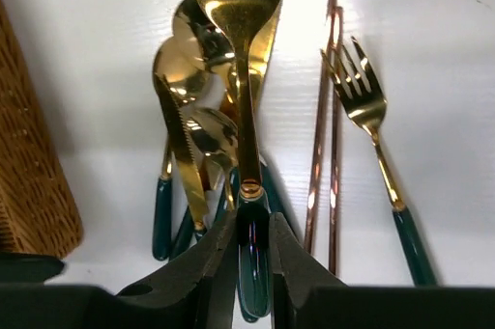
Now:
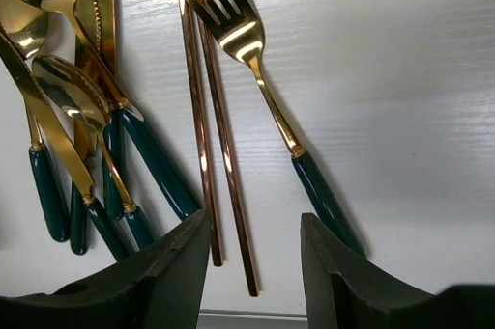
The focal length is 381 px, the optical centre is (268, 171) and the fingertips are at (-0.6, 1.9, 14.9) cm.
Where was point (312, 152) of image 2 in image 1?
[411, 208]
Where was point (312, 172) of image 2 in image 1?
[409, 225]
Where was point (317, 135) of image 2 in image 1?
[417, 194]
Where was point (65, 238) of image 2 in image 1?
[165, 257]
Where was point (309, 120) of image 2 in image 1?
[413, 180]
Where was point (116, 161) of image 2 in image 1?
[234, 196]
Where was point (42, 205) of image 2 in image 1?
[154, 225]
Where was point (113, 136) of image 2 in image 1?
[236, 174]
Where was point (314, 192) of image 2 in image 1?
[409, 241]
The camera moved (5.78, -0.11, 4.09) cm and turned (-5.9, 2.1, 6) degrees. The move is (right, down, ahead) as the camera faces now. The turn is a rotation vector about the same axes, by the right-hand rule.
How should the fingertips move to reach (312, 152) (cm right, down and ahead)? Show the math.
Match in image 1: (411, 208)
Lens distortion: small
Without the rotation = (411, 208) rotated by (5.9, -2.1, -6) degrees = (396, 154)
Parallax in x = 396 - 312 = 84 px
Pixels from centre = 396 - 268 = 128 px
Depth = (focal length * move right - pixels from centre * move ahead) / parallax = (381 * 5.78 - 128 * 4.09) / 84 = (2202.18 - 523.52) / 84 = 1678.66 / 84 = 20.0 cm
Right of the camera = (x - centre x) * depth / focal length = (312 - 268) * 20.0 / 381 = 2.3 cm
Down from the camera = (y - centre y) * depth / focal length = (152 - 171) * 20.0 / 381 = -1.0 cm
Offset = (right, down, depth) - fingertips = (2.3, -1.0, 20.0) - (-0.6, 1.9, 14.9) = (2.9, -2.9, 5.1) cm
If I closed now, would that point be between the fingertips? no
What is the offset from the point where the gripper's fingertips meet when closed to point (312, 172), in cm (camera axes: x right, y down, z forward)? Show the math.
Match in image 1: (409, 225)
Lens distortion: small
Without the rotation = (409, 225) rotated by (5.9, -2.1, -6) degrees = (395, 171)
Parallax in x = 395 - 312 = 83 px
Pixels from centre = 395 - 268 = 127 px
Depth = (focal length * move right - pixels from centre * move ahead) / parallax = (381 * 5.78 - 127 * 4.09) / 83 = (2202.18 - 519.43) / 83 = 1682.75 / 83 = 20.3 cm
Right of the camera = (x - centre x) * depth / focal length = (312 - 268) * 20.3 / 381 = 2.3 cm
Down from the camera = (y - centre y) * depth / focal length = (172 - 171) * 20.3 / 381 = 0.1 cm
Offset = (right, down, depth) - fingertips = (2.3, 0.1, 20.3) - (-0.6, 1.9, 14.9) = (2.9, -1.8, 5.4) cm
If I closed now, would that point be between the fingertips? no
